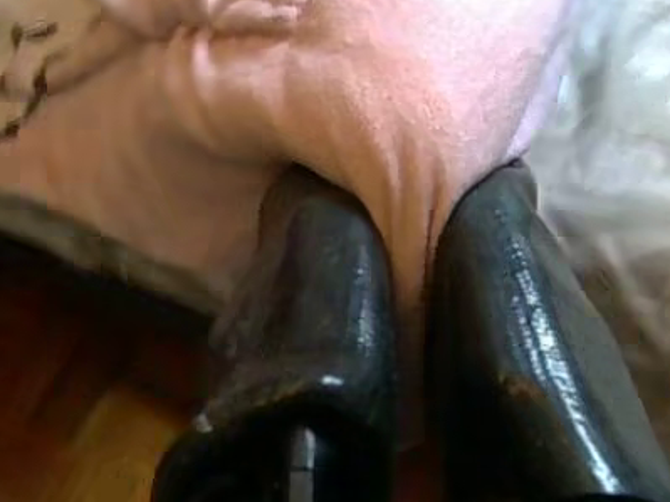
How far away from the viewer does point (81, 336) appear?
845mm

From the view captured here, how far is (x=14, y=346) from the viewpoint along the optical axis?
83.8 centimetres

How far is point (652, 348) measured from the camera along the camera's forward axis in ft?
1.309

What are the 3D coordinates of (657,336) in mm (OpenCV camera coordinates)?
(193, 51, 392)

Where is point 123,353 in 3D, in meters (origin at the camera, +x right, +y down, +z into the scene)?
(-0.262, 0.127, 0.839)

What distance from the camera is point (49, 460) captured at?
0.801 meters

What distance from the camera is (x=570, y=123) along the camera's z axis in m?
0.445

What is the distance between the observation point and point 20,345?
839mm

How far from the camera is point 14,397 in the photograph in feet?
2.694

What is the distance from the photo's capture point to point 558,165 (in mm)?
429

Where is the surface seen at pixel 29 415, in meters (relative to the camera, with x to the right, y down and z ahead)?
(-0.366, 0.197, 0.815)

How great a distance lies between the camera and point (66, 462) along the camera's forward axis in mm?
799
